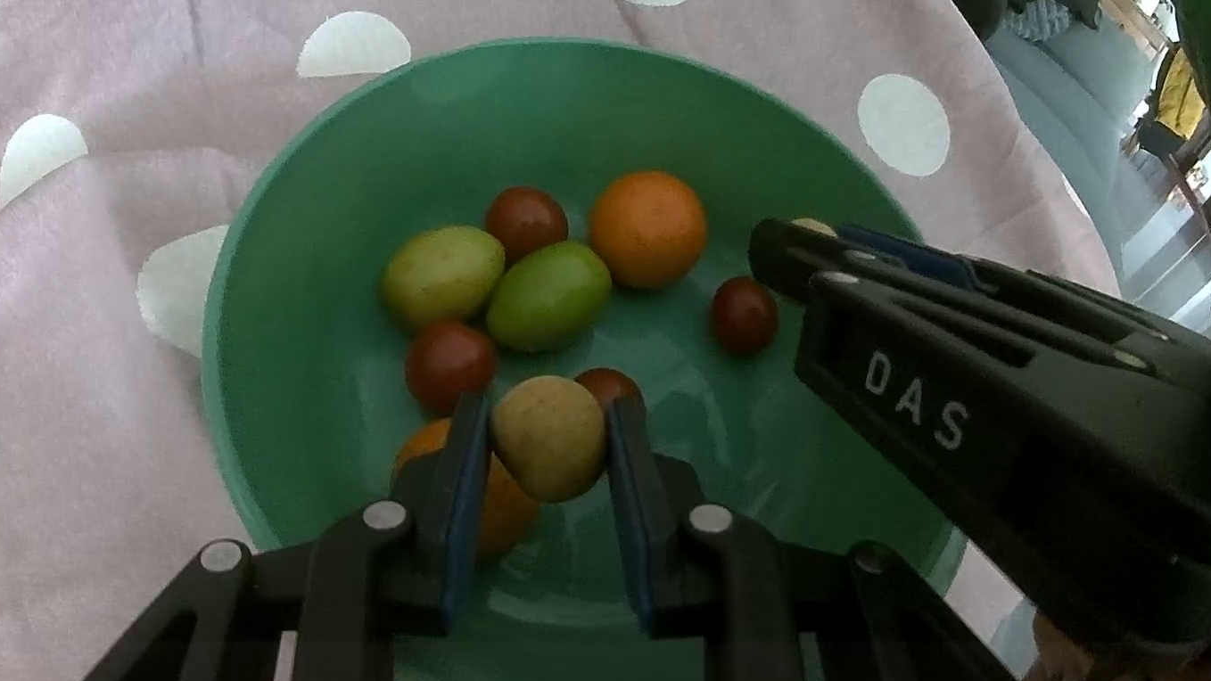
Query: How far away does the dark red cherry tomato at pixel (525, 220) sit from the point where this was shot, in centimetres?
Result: roughly 20.1 cm
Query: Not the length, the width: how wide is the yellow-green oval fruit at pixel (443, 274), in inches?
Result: roughly 1.2 in
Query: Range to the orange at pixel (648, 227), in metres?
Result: roughly 0.193 m
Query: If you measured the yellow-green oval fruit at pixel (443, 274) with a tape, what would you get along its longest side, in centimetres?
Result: roughly 4.3 cm
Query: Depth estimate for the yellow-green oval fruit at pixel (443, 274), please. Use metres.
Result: roughly 0.177 m
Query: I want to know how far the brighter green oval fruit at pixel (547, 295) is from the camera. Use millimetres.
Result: roughly 179 mm
